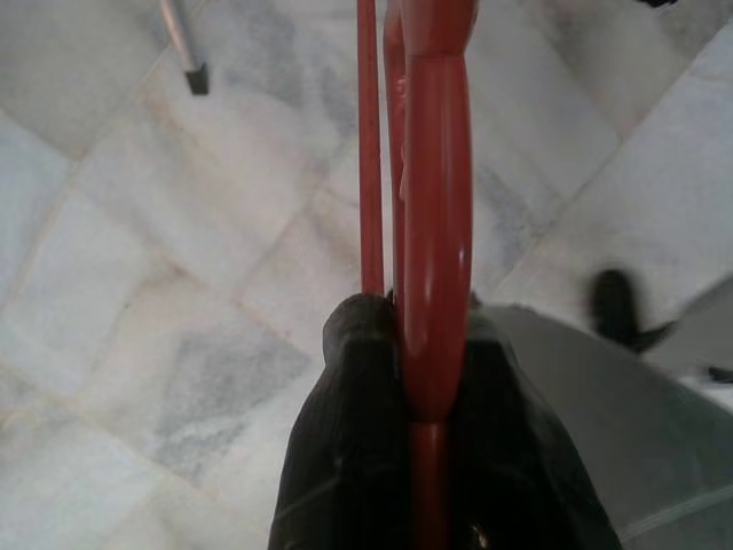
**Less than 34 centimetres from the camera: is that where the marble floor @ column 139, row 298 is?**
no

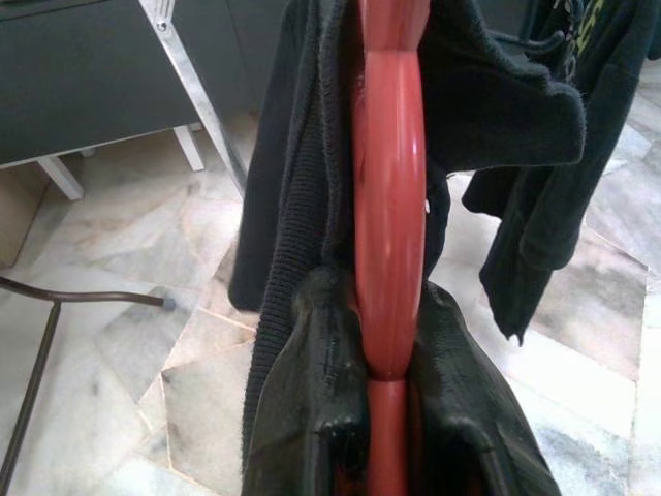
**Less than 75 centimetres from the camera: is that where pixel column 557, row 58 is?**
yes

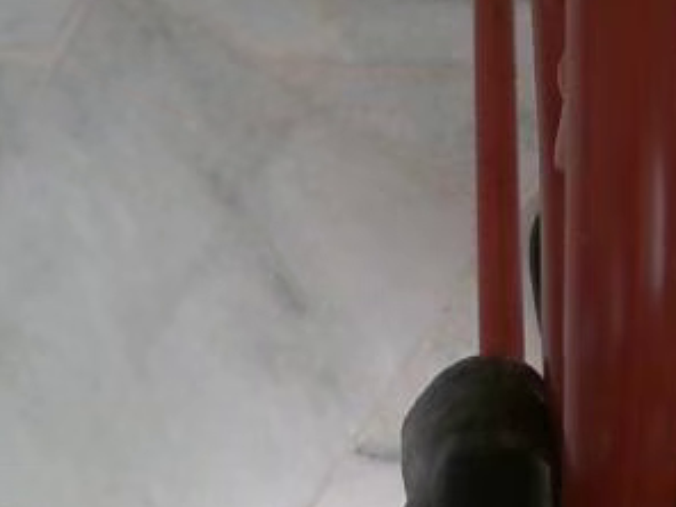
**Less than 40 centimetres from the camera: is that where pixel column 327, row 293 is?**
no

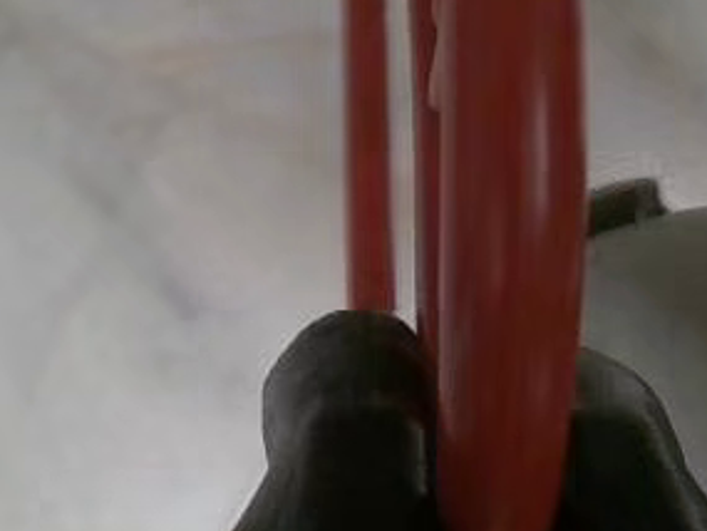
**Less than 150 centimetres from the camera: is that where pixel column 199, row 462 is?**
yes

